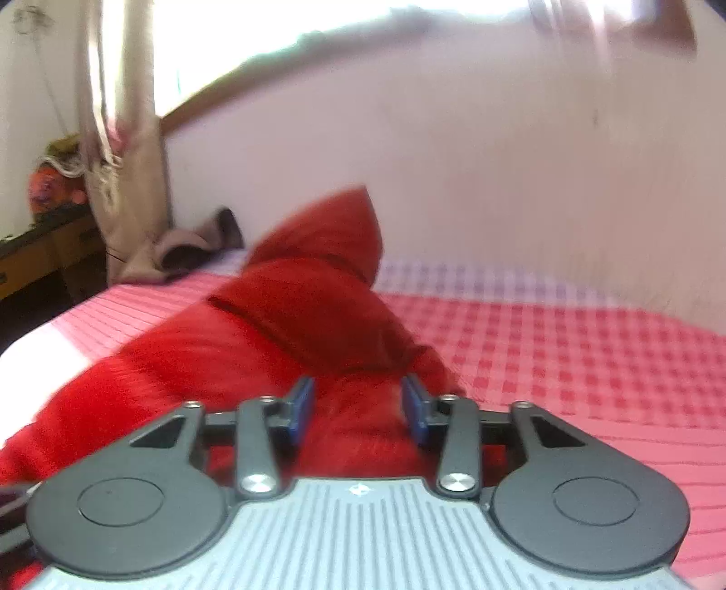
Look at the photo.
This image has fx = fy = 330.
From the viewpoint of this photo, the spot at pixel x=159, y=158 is 80 cm away.
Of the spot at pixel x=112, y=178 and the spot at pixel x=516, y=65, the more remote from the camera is the spot at pixel x=112, y=178.
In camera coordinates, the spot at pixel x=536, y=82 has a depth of 29 cm.
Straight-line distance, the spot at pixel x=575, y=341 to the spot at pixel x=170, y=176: 100 cm.
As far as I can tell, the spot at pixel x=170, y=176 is 82 cm from the camera.
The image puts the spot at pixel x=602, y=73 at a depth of 24 cm.
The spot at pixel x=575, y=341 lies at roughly 30 cm from the camera.
